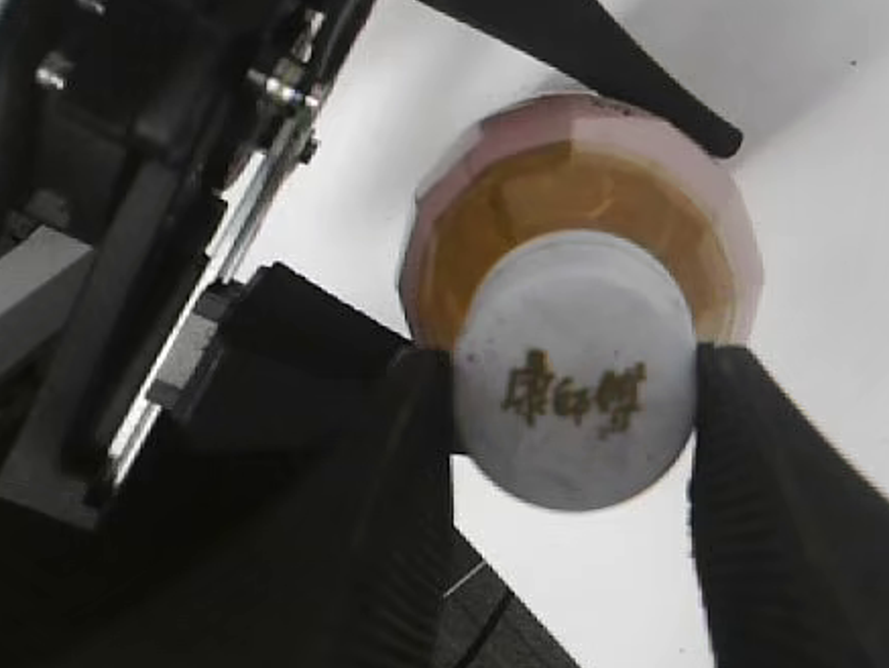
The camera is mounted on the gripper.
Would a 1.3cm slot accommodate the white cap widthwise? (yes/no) no
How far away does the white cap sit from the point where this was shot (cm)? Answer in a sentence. I'd say 10.4cm.
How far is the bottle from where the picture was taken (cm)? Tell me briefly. About 11.0cm from the camera.
